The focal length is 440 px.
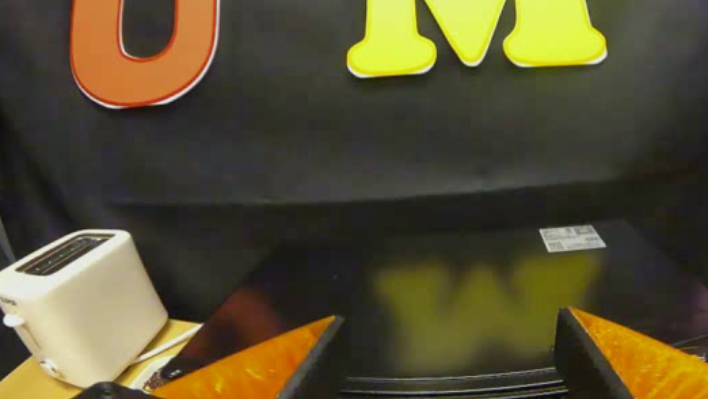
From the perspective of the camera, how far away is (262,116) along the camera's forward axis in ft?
1.683

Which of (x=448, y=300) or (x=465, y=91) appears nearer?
(x=448, y=300)

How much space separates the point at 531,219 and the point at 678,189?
21.9 cm

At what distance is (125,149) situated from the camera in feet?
1.788

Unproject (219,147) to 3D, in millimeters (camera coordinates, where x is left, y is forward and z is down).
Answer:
(173, 527, -69)

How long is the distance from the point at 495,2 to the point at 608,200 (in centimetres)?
31.7

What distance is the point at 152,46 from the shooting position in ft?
1.682

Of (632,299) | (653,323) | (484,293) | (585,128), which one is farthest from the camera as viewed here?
(585,128)

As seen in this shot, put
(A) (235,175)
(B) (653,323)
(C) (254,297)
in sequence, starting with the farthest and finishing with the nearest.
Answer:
(A) (235,175) > (C) (254,297) > (B) (653,323)

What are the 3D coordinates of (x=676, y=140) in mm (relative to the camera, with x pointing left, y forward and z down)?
(-410, 440, -75)

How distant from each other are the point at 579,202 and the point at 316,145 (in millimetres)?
332

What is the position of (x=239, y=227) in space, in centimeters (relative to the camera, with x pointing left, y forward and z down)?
(14.8, 54.5, 4.3)

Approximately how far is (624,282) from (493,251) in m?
0.101

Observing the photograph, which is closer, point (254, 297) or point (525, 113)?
point (254, 297)

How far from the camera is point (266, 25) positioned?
19.37 inches

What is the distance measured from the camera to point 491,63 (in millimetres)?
461

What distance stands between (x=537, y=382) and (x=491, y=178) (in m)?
0.362

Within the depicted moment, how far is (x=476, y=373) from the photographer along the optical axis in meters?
0.175

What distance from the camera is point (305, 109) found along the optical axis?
1.657ft

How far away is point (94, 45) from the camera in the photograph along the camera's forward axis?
51.1cm

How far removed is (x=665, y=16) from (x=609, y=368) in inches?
21.52

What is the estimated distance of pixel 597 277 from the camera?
0.231 m

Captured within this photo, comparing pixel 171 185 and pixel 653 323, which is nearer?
pixel 653 323
